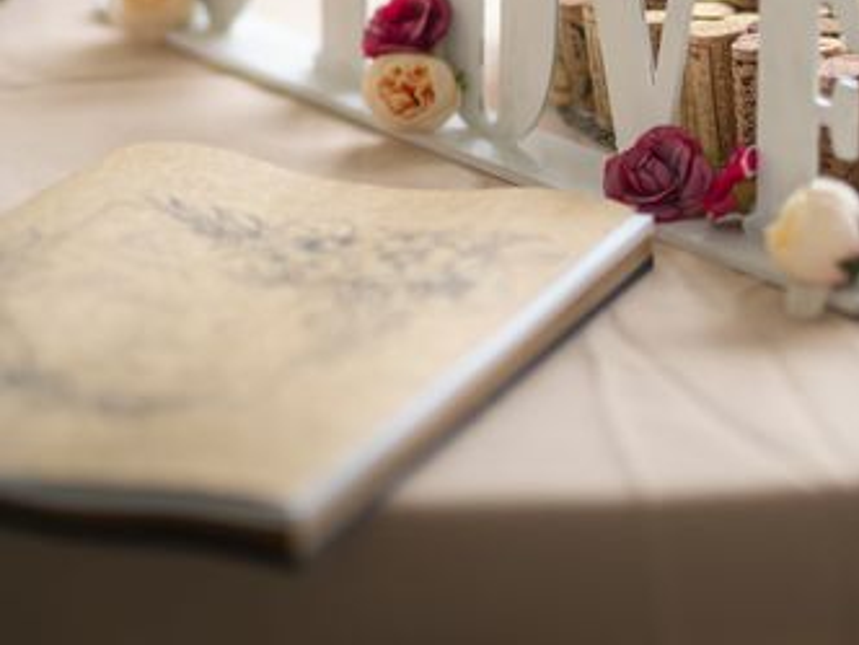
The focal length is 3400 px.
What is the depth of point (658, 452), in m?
0.931
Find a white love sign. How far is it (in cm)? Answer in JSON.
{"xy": [526, 24], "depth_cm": 110.8}
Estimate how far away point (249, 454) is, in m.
0.900
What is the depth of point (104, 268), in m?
1.003
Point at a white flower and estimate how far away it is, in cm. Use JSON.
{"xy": [818, 234], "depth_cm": 99.7}
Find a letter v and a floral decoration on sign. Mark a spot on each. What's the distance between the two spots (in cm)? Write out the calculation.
Letter v: pixel (630, 24), depth ≈ 107.6 cm
Floral decoration on sign: pixel (676, 177), depth ≈ 106.2 cm
Difference in the image plane ≈ 5.0 cm
Depth difference = 107.6 − 106.2 = 1.4 cm
Total distance = √(difference in the image plane² + depth difference²) = √(5.0² + 1.4²) = 5.2 cm
